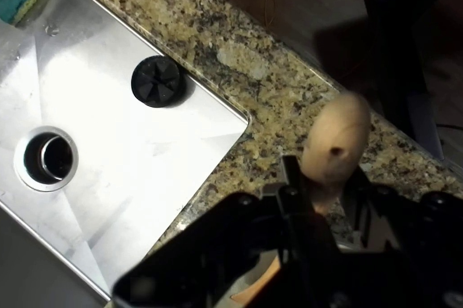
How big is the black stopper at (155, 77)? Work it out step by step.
Physical span ~ 8.3 cm
Opposite edges: (154, 55), (158, 107)
Span in the image = sqrt((158 - 154)**2 + (107 - 55)**2) = 52 px
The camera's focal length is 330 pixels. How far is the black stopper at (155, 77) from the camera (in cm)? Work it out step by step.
Depth = focal length * physical span / span in the image = 330 * 8.3 / 52 = 52.7 cm
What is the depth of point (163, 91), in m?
0.515
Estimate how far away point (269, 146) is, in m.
0.372
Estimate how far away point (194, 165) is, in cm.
54.3
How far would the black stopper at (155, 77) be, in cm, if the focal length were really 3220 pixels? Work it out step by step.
Depth = focal length * physical span / span in the image = 3220 * 8.3 / 52 = 514.0 cm
